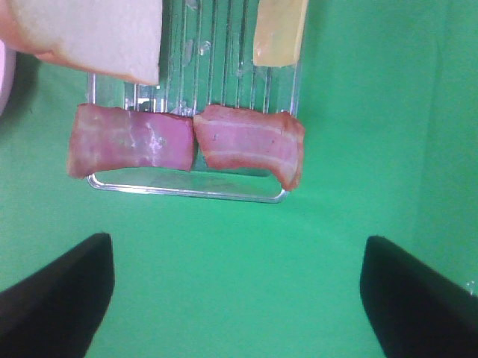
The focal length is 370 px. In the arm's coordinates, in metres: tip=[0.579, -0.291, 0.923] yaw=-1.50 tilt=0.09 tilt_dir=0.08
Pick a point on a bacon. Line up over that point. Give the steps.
Bacon: pixel (112, 138)
Going straight down, the gripper lands at: (234, 145)
Offset right in the image ≈ -0.084 m
Offset up in the image ≈ 0.010 m
Image right, in the arm's axes = (cos(yaw), sin(yaw)) = (cos(-1.50), sin(-1.50)) = (0.071, -0.997)
Image up, in the arm's axes = (-sin(yaw), cos(yaw)) = (0.997, 0.071)
Move = offset right * image right + offset up * image up = -0.084 * (0.071, -0.997) + 0.010 * (0.997, 0.071) = (0.004, 0.084) m
Goal = tip + move = (0.579, -0.291) + (0.004, 0.084) = (0.583, -0.207) m
Distance to move = sqrt(0.004^2 + 0.084^2) = 0.084 m
Already lined up (within 0.02 m)? 0.084 >= 0.02, so no
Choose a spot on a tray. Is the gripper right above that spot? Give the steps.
Tray: pixel (206, 67)
Going straight down, the gripper lands at: (234, 145)
Offset right in the image ≈ -0.021 m
Offset up in the image ≈ 0.058 m
Image right, in the arm's axes = (cos(yaw), sin(yaw)) = (cos(-1.50), sin(-1.50)) = (0.071, -0.997)
Image up, in the arm's axes = (-sin(yaw), cos(yaw)) = (0.997, 0.071)
Move = offset right * image right + offset up * image up = -0.021 * (0.071, -0.997) + 0.058 * (0.997, 0.071) = (0.056, 0.025) m
Goal = tip + move = (0.579, -0.291) + (0.056, 0.025) = (0.635, -0.266) m
Distance to move = sqrt(0.056^2 + 0.025^2) = 0.061 m
Lined up (within 0.02 m)? 0.061 >= 0.02, so no
